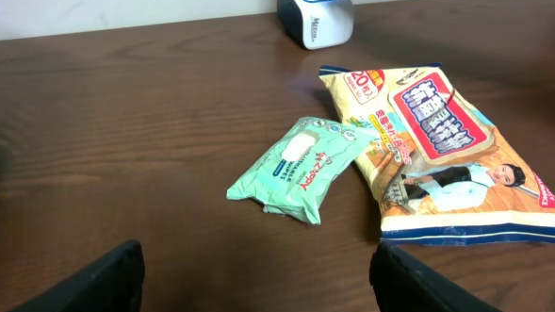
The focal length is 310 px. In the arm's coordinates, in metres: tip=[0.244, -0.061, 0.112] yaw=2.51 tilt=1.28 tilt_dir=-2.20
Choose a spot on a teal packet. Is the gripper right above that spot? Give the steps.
Teal packet: at (287, 180)
Going straight down, the gripper lands: below the picture
Error right in the picture ≈ 0.028 m
Error up in the picture ≈ 0.117 m
Picture right, in the arm's axes = (cos(yaw), sin(yaw)) = (cos(2.51), sin(2.51)) = (-0.807, 0.590)
Picture up, in the arm's axes = (-sin(yaw), cos(yaw)) = (-0.590, -0.807)
Move = error right · picture right + error up · picture up = 0.028 · (-0.807, 0.590) + 0.117 · (-0.590, -0.807) = (-0.092, -0.078) m
New position = tip + move = (0.244, -0.061) + (-0.092, -0.078) = (0.152, -0.139) m
Length of the move = √((-0.092)² + (-0.078)²) = 0.121 m
Lined up (within 0.02 m)? 0.121 ≥ 0.02, so no
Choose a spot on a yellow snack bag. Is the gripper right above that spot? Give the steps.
Yellow snack bag: at (462, 194)
Going straight down, the gripper lands: below the picture
Error right in the picture ≈ 0.143 m
Error up in the picture ≈ 0.086 m
Picture right, in the arm's axes = (cos(yaw), sin(yaw)) = (cos(2.51), sin(2.51)) = (-0.807, 0.590)
Picture up, in the arm's axes = (-sin(yaw), cos(yaw)) = (-0.590, -0.807)
Move = error right · picture right + error up · picture up = 0.143 · (-0.807, 0.590) + 0.086 · (-0.590, -0.807) = (-0.166, 0.015) m
New position = tip + move = (0.244, -0.061) + (-0.166, 0.015) = (0.078, -0.046) m
Length of the move = √((-0.166)² + 0.015²) = 0.167 m
Lined up (within 0.02 m)? 0.167 ≥ 0.02, so no
